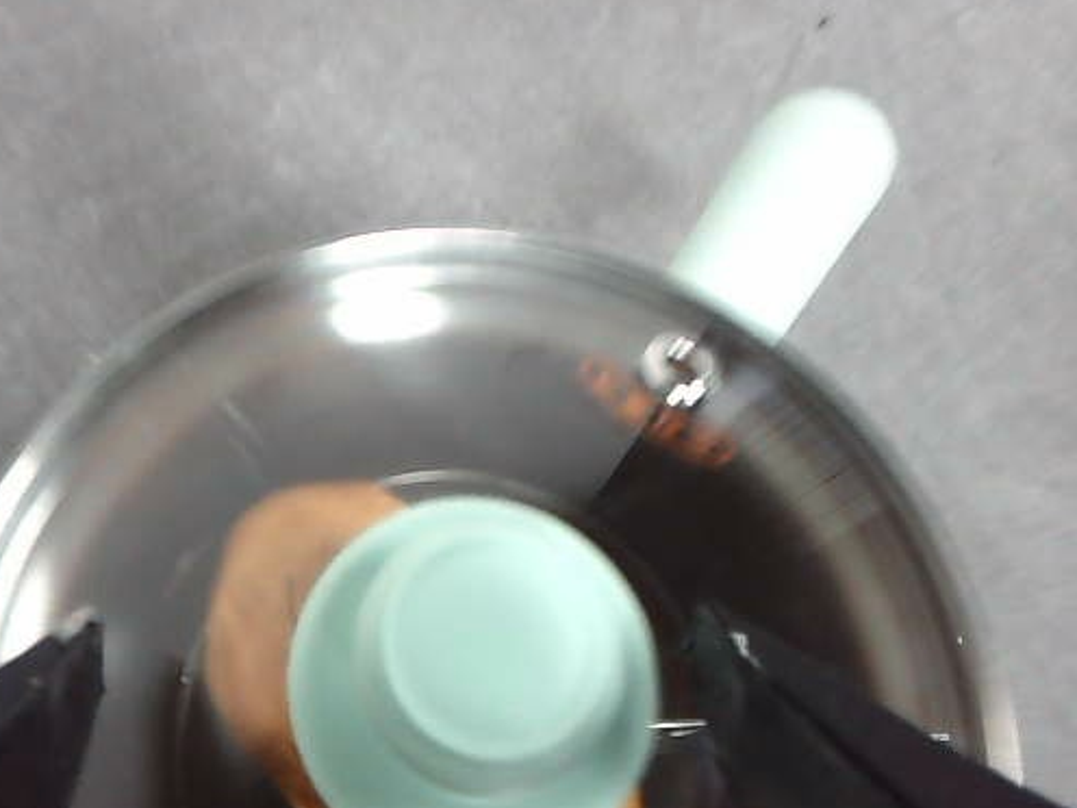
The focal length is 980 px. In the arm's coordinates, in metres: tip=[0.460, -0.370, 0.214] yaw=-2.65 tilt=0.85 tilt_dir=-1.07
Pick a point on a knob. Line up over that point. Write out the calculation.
Knob: at (472, 680)
Where the gripper would land: (408, 644)
Gap right in the picture ≈ 0.007 m
Gap up in the picture ≈ -0.007 m
Picture right, in the arm's axes = (cos(yaw), sin(yaw)) = (cos(-2.65), sin(-2.65)) = (-0.882, -0.472)
Picture up, in the arm's axes = (-sin(yaw), cos(yaw)) = (0.472, -0.882)
Move = gap right · picture right + gap up · picture up = 0.007 · (-0.882, -0.472) + (-0.007) · (0.472, -0.882) = (-0.009, 0.003) m
Target = tip + move = (0.460, -0.370) + (-0.009, 0.003) = (0.451, -0.367) m
Length of the move = √((-0.009)² + 0.003²) = 0.009 m
Lined up already (within 0.02 m)? 0.009 < 0.02, so yes
